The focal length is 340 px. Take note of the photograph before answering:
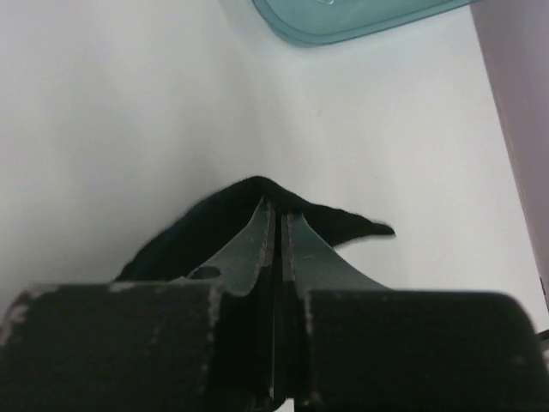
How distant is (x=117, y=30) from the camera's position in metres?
0.211

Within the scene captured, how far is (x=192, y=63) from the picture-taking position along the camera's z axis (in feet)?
0.755

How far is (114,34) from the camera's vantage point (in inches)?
8.27

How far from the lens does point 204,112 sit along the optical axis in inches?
9.34

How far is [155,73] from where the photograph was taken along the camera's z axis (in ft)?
0.725

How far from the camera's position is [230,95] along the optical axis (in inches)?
9.63

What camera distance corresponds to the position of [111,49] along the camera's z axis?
210 mm

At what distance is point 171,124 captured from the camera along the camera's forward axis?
22.8cm
